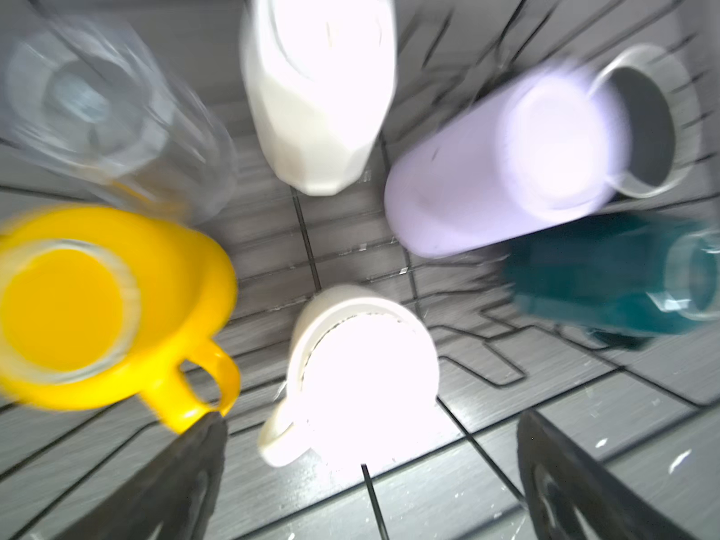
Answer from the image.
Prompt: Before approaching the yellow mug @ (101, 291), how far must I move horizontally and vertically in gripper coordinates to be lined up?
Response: Move 99 mm to the left and 28 mm up.

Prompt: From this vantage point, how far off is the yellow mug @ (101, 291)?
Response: Around 112 mm.

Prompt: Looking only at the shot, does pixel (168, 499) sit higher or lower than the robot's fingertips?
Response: In the shot, pixel (168, 499) appears lower than the robot's fingertips.

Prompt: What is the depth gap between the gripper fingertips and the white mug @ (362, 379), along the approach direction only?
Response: 47 mm forward.

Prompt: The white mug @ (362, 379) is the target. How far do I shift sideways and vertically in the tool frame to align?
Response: The alignment correction needed for the white mug @ (362, 379) in the gripper's own frame is 2 mm to the left and 30 mm down.

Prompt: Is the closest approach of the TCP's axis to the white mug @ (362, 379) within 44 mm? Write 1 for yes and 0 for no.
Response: 1

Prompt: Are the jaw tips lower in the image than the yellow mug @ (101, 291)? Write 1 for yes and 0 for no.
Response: 1.

